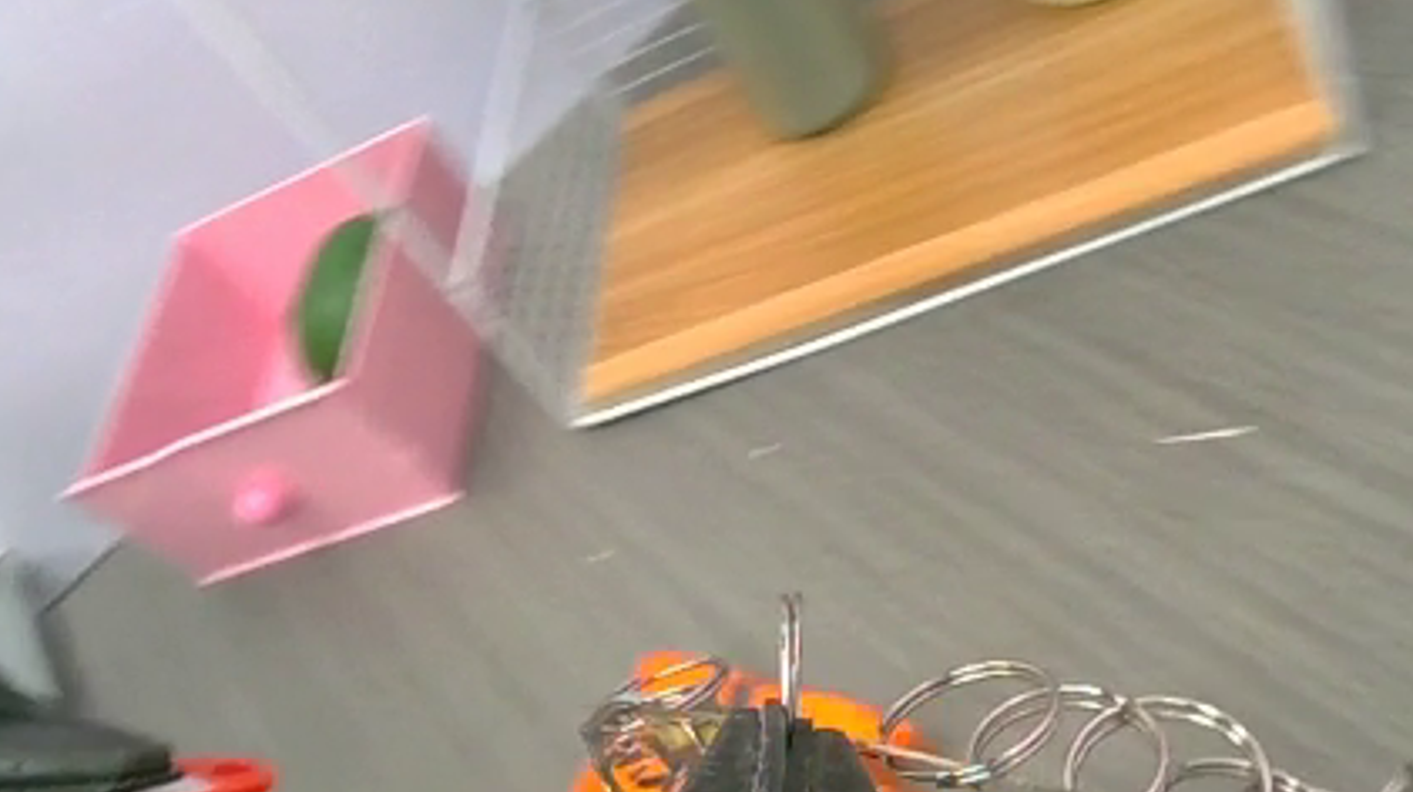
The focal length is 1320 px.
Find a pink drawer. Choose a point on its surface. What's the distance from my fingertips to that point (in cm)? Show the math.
Where the fingertips would meet: at (782, 754), depth ≈ 14.9 cm
Pink drawer: at (233, 464), depth ≈ 52.7 cm
Forward = object depth − fingertip depth = 52.7 − 14.9 = 37.8 cm
Right of the fingertips ≈ -22.8 cm
Down from the fingertips ≈ -7.1 cm
Total distance = √(forward² + right² + down²) = √(37.8² + (-22.8)² + (-7.1)²) = 44.7 cm
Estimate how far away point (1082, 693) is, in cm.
35.8
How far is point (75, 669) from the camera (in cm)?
61.7
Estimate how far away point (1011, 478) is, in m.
0.420
